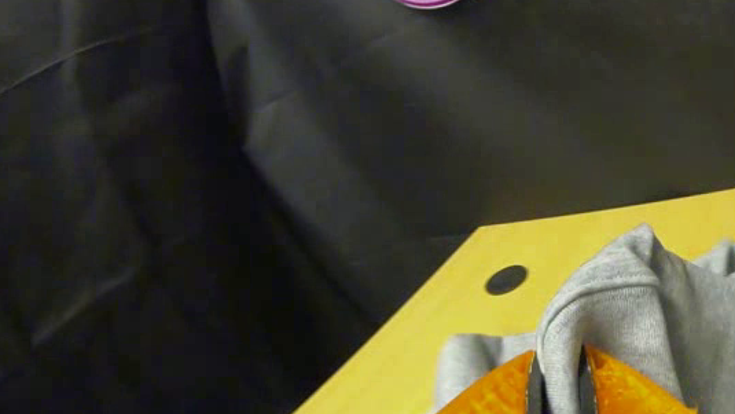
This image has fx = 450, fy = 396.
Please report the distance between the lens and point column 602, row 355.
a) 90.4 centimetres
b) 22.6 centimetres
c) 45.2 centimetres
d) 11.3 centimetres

d) 11.3 centimetres

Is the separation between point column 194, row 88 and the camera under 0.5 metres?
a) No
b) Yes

a) No

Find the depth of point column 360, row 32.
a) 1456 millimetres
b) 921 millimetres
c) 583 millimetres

c) 583 millimetres

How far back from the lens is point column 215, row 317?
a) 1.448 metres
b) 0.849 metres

b) 0.849 metres

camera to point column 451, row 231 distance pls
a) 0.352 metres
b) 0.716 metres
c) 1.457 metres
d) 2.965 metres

b) 0.716 metres

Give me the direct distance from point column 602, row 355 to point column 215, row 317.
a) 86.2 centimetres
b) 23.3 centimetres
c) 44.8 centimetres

a) 86.2 centimetres

